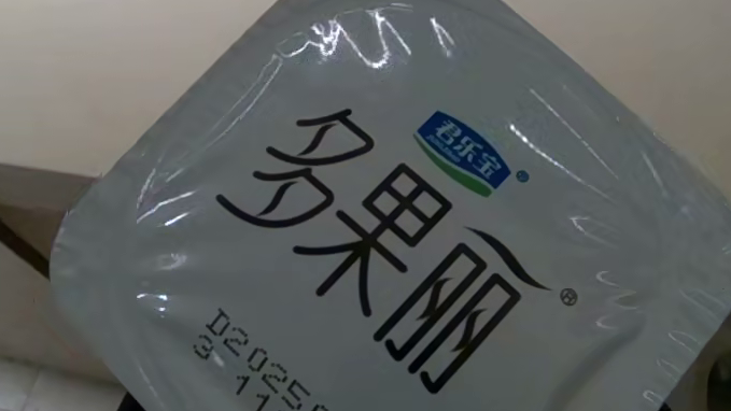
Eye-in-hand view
which one is more distant pixel (11, 308) or the table located at (696, 37)
pixel (11, 308)

which one is more distant pixel (27, 11) or pixel (650, 16)
pixel (27, 11)

Determine whether pixel (15, 160) is positioned at a distance of less than 70 cm from the camera.
yes

Find the distance between pixel (178, 36) and the camera.
approximately 57 cm

How far does the camera sit from pixel (5, 119)?
approximately 55 cm

Distance between the table located at (696, 37) and pixel (650, 16) please
approximately 3 cm

Check whether the distance from the camera to pixel (697, 20) is below 100 cm.
yes

